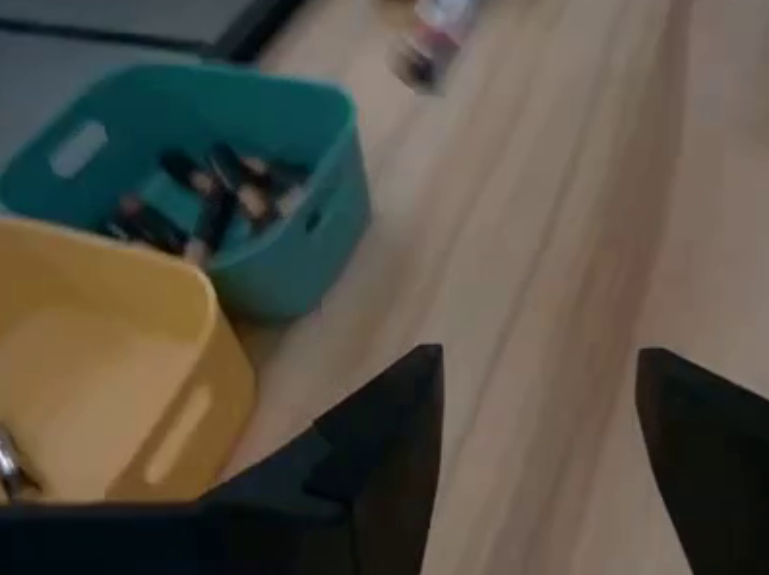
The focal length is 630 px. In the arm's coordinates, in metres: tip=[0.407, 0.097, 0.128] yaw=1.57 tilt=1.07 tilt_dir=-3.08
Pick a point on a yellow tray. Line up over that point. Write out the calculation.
Yellow tray: at (43, 328)
Going straight down, the gripper lands at: (559, 573)
Offset right in the image ~ -0.228 m
Offset up in the image ~ 0.108 m
Image right, in the arm's axes = (cos(yaw), sin(yaw)) = (cos(1.57), sin(1.57)) = (0.001, 1.000)
Image up, in the arm's axes = (-sin(yaw), cos(yaw)) = (-1.000, 0.001)
Move = offset right * image right + offset up * image up = -0.228 * (0.001, 1.000) + 0.108 * (-1.000, 0.001) = (-0.108, -0.228) m
New position = tip + move = (0.407, 0.097) + (-0.108, -0.228) = (0.299, -0.131) m
Distance to move = sqrt((-0.108)**2 + (-0.228)**2) = 0.252 m
Already lined up (within 0.02 m)? 0.252 >= 0.02, so no
